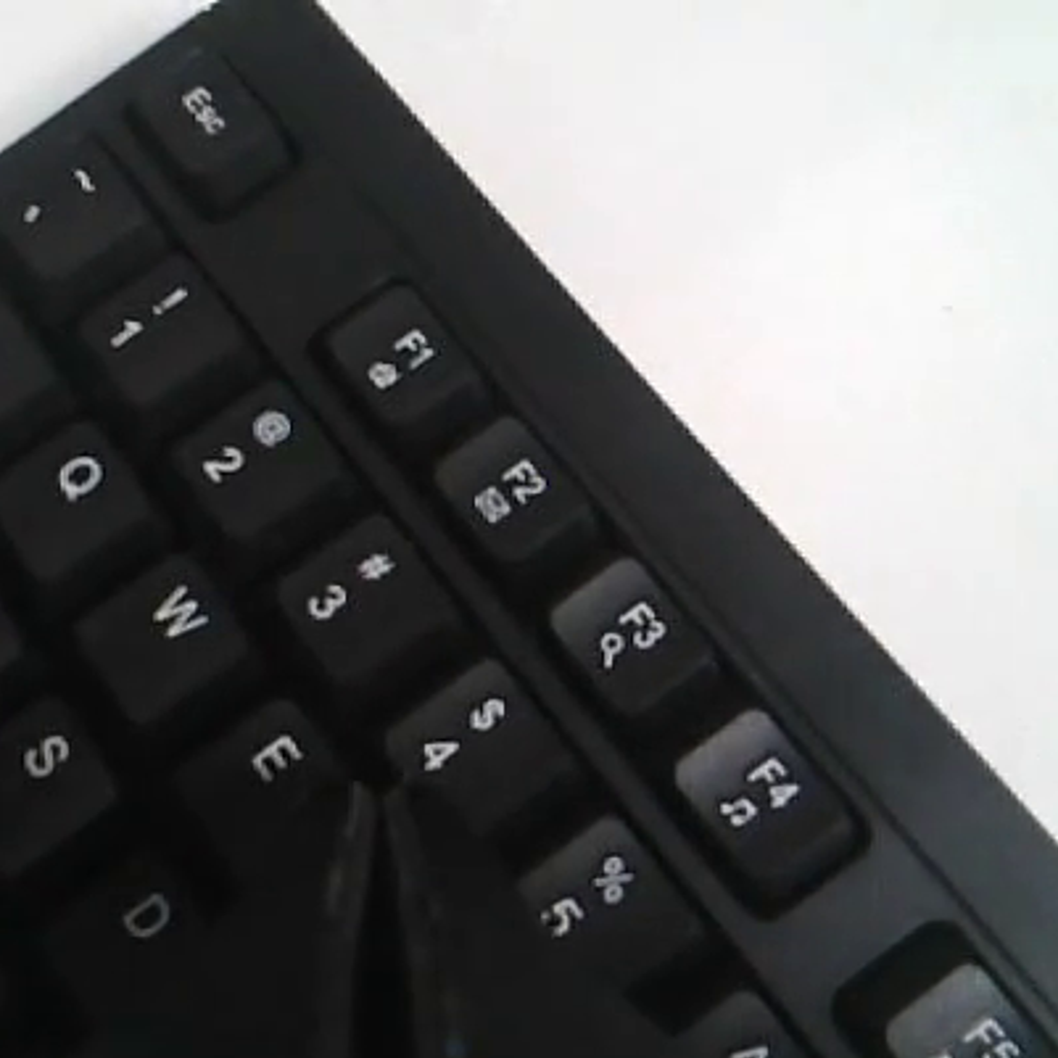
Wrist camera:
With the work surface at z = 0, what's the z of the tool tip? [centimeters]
2.7 centimeters.
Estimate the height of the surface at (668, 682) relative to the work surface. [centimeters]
2.3 centimeters.
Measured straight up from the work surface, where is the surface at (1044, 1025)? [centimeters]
2.4 centimeters.
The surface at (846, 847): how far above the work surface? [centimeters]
2.2 centimeters.
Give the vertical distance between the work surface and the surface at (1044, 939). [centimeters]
2.2 centimeters.
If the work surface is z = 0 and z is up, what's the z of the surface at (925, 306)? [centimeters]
0.0 centimeters.
